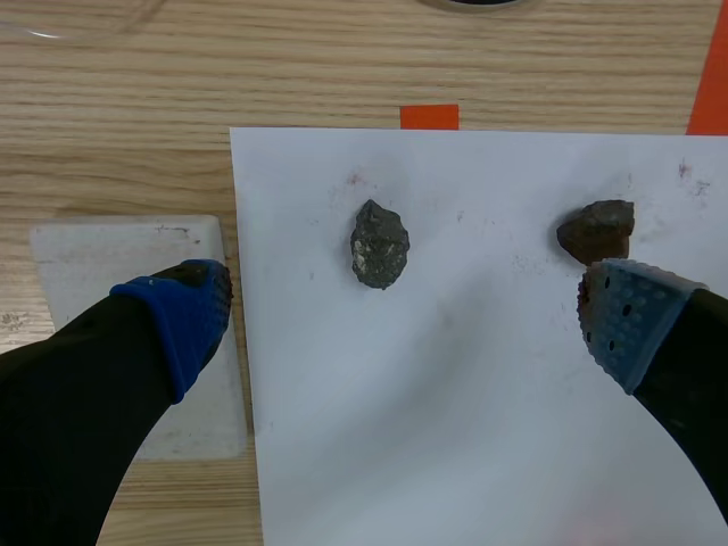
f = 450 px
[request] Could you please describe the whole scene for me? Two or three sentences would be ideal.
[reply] A sheet of white paper lies on a light wood-grain surface, with two dark, rough, rock-like pieces resting on it. Two black gripper fingers with blue tips reach in from the left and right, and a pale square slab sits partly under the left one. Bits of orange-red material show at the top of the paper and in the upper right corner, and parts of round objects can be seen along the top edge.
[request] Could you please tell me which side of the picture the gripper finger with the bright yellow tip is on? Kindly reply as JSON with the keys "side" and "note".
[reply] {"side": null, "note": "Neither gripper finger has a yellow tip; both tips are blue, one on the left and one on the right."}
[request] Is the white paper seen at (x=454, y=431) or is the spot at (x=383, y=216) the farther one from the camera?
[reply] white paper seen at (x=454, y=431)
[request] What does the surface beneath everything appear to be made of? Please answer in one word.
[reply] Wood
